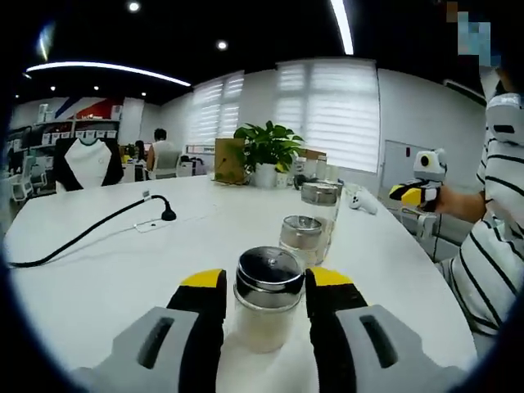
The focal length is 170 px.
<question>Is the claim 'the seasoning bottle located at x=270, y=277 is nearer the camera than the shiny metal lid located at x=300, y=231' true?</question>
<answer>Yes</answer>
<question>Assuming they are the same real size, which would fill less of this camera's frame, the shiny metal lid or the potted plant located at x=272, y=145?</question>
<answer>The potted plant</answer>
